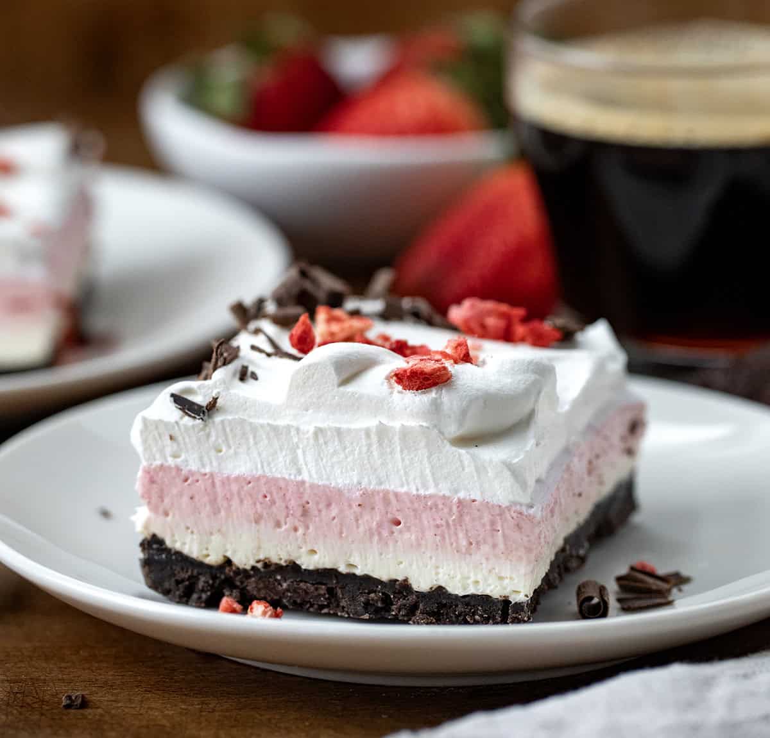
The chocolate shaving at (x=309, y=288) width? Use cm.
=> 1.0 cm
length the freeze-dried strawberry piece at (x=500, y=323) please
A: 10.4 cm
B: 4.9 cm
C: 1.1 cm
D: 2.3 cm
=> D
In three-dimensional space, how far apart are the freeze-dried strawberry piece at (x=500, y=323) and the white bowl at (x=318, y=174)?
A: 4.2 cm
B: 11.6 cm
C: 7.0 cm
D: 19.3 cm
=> D
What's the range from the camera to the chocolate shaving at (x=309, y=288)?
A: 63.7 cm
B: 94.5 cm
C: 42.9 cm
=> C
